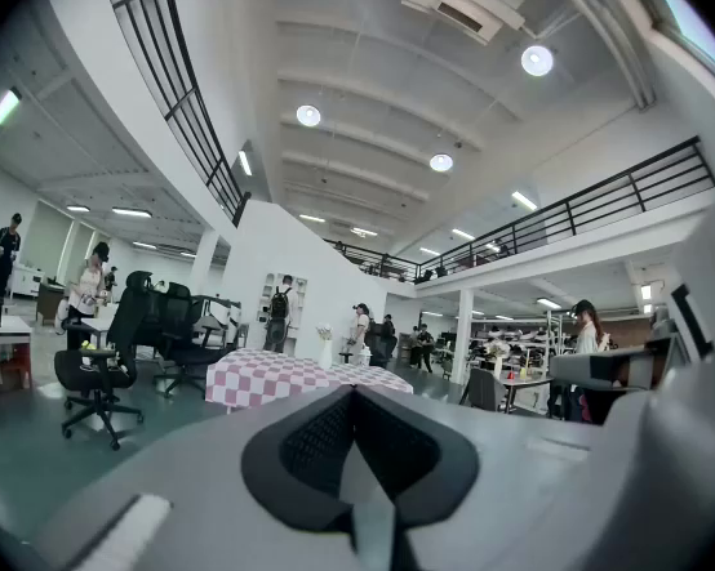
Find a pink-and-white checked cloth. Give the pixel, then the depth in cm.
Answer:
(285, 374), 97.3 cm

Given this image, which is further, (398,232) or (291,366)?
(398,232)

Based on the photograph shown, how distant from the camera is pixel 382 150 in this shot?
489.6 cm

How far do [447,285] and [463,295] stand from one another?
0.781 meters

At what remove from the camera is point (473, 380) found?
1.747 metres

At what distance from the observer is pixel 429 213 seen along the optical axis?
20.897 feet

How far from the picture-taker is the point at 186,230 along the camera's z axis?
347.0 cm

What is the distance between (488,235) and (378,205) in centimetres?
395.1

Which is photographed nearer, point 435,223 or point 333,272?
point 333,272

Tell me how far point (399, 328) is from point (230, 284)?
5.175 m

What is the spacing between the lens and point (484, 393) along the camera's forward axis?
156.5cm

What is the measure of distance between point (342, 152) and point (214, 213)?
13.078 feet

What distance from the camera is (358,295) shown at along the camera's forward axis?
4.600 metres

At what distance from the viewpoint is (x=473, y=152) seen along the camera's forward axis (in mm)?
4307

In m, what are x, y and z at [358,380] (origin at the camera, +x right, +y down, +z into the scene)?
(0.005, 0.583, 1.106)

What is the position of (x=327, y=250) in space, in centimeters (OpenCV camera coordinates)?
(-72.1, -83.4, 455.7)

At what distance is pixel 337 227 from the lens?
22.834 ft

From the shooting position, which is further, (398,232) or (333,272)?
(398,232)
